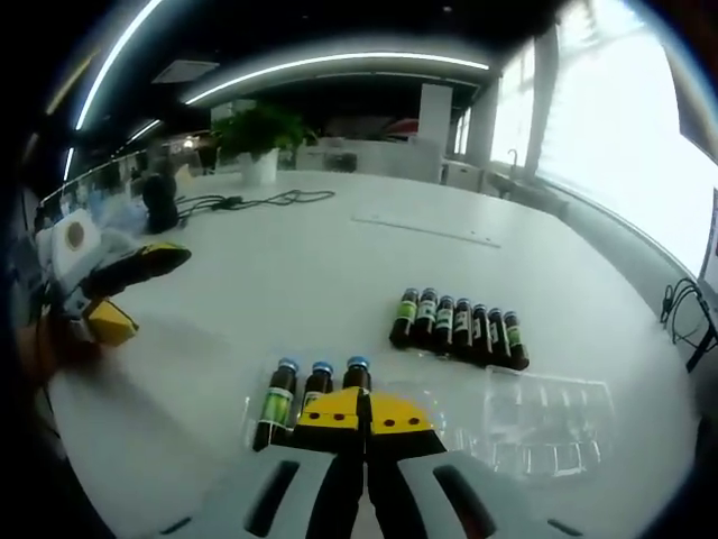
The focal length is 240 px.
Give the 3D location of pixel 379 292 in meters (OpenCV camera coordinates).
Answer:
(0.010, 0.017, 0.258)

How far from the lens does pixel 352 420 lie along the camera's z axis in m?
0.075

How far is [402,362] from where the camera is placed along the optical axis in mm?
179

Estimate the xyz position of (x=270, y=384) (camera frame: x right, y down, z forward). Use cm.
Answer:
(-6.4, 6.9, 13.2)

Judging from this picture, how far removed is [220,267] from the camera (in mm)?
280

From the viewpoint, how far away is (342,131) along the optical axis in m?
4.470

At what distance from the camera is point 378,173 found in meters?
1.178

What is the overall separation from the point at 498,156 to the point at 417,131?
2.146 m

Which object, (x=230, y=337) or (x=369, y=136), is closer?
(x=230, y=337)

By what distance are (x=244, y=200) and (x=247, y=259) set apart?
0.368 m

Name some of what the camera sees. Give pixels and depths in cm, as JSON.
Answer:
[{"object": "potted plant", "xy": [258, 140], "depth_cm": 61.4}, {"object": "long white table", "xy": [281, 258], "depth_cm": 30.8}]

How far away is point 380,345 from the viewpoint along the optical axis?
0.194m

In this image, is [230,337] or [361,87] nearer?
[230,337]

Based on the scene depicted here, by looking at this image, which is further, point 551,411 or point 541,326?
point 541,326

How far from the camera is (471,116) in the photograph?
406.5 centimetres

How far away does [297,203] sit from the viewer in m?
0.541

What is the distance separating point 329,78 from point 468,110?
3.078m

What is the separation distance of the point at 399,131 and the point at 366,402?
5.289m
